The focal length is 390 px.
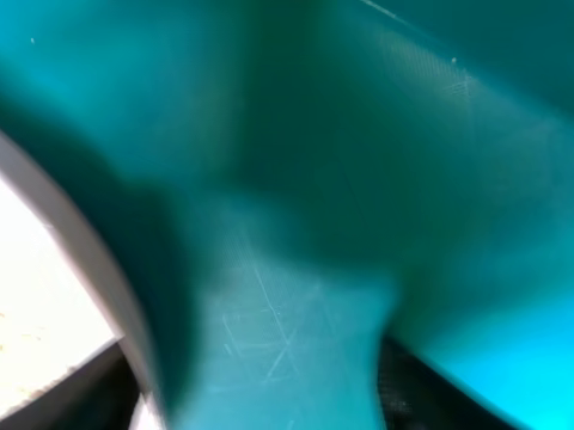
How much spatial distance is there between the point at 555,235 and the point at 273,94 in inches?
2.54

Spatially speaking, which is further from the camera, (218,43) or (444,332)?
(444,332)

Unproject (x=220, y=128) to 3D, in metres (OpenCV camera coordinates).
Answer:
(-0.013, -0.017, 0.076)

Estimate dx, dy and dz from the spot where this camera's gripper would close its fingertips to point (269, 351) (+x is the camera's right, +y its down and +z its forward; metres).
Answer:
(0.003, 0.000, 0.002)

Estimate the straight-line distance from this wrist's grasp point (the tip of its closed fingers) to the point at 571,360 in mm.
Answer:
75

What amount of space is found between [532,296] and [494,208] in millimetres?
25

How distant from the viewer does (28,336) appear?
0.086 m

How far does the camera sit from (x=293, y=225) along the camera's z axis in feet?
0.275

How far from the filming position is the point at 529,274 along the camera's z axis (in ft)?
0.285

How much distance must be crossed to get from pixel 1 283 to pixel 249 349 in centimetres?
5.8

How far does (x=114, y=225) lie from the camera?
81 mm

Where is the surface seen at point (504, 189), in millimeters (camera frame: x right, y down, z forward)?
(43, -5, 79)

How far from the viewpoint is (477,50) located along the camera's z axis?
69 millimetres

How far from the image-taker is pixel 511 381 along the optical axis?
3.91 inches

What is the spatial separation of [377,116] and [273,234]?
1.26 inches

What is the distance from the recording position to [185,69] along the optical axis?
71mm

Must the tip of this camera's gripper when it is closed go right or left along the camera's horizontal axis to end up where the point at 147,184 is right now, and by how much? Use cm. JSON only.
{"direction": "left", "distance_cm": 2.2}

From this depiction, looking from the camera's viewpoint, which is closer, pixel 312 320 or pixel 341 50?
pixel 341 50

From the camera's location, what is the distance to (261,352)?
97mm

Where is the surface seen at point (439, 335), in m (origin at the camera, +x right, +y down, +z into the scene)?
(0.036, 0.029, 0.094)

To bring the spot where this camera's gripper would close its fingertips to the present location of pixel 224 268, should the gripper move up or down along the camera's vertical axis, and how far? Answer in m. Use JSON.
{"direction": "up", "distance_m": 0.022}

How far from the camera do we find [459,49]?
6.9 centimetres

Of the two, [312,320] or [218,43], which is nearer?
[218,43]

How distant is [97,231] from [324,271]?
0.165ft
